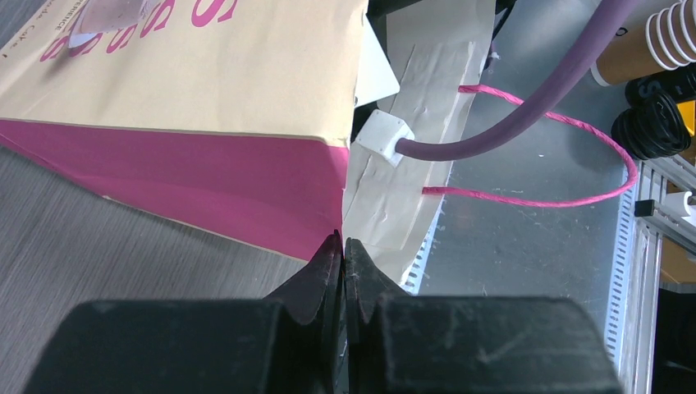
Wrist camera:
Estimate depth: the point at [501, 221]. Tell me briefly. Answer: The point at [501, 221] sits 0.475m from the camera.
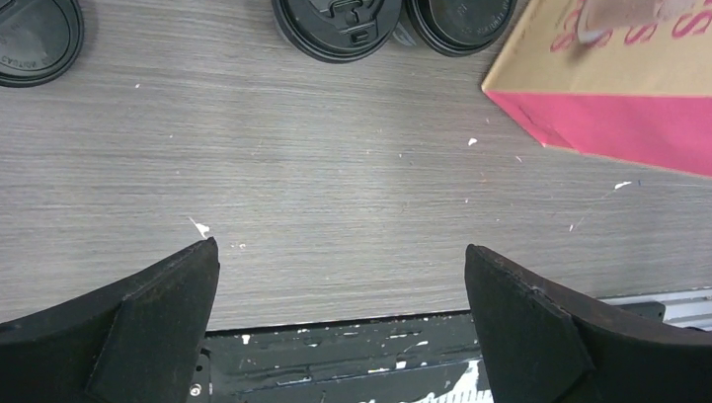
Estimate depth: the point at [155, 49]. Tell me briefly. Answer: The point at [155, 49] sits 0.331m from the camera.
